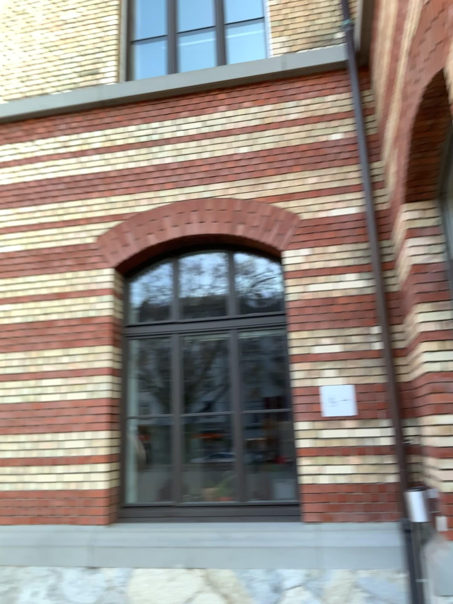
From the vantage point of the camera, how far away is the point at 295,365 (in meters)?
4.44

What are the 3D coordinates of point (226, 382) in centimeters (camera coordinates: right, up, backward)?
(1, -82, -476)

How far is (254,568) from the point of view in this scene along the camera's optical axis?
3.95 metres

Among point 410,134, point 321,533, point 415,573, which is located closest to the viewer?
point 410,134

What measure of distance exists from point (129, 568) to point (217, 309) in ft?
7.81

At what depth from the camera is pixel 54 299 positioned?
491cm

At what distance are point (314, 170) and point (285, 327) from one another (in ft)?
5.05

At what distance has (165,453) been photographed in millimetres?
4648

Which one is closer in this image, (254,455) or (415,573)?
(415,573)

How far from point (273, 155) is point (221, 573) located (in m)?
3.74

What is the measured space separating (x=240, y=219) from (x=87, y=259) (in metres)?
1.57

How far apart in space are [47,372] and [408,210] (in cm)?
347

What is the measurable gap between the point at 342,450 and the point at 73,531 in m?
2.35

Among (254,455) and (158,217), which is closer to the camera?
(254,455)

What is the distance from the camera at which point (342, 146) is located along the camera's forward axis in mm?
4770

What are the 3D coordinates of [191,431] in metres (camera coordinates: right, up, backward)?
(-0.32, -1.27, -4.69)

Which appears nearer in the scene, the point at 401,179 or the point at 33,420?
the point at 401,179

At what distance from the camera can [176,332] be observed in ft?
16.1

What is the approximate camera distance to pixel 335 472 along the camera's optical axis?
4.11m

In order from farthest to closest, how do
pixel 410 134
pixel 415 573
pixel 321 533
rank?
pixel 321 533, pixel 415 573, pixel 410 134

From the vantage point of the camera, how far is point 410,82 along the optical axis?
2971mm

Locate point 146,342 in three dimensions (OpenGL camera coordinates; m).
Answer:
(-0.78, -0.46, -4.94)

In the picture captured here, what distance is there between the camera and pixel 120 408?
4.62 m
